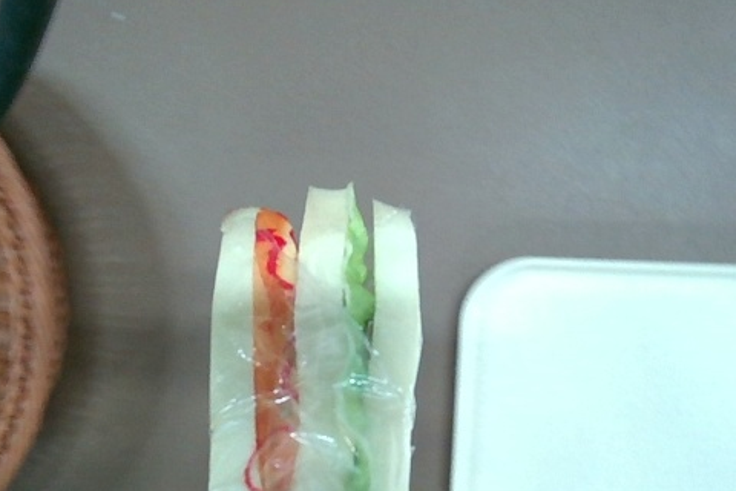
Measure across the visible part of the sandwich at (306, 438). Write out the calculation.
True span ≈ 4.5 cm
Opposite edges: (210, 436), (411, 441)
Apparent span = √((411 − 210)² + (441 − 436)²) = 201 px
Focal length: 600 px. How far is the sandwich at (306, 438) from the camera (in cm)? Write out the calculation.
Depth = focal length × true span / apparent span = 600 × 4.5 / 201 = 13.4 cm
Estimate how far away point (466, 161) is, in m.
0.297
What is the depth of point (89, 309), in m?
0.338
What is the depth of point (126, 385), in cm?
34.2
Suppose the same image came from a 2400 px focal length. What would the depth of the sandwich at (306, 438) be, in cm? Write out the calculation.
Depth = focal length × true span / apparent span = 2400 × 4.5 / 201 = 53.7 cm
